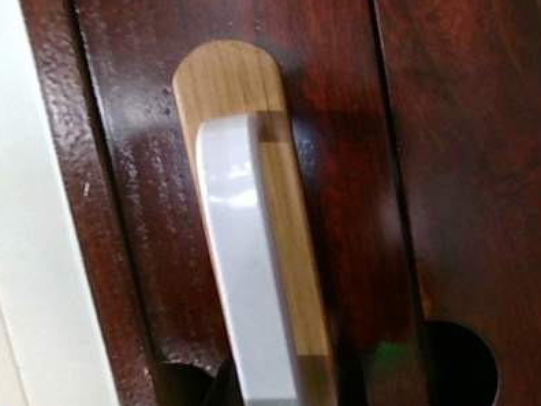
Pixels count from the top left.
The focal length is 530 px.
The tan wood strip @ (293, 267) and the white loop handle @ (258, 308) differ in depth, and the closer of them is the white loop handle.
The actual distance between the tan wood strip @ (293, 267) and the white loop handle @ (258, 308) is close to 2.5 centimetres.
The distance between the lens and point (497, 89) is 13.8 centimetres.
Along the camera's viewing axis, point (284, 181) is 14.3 centimetres out.
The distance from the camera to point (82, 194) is 15.6 centimetres.
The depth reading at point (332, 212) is 14.9 centimetres.
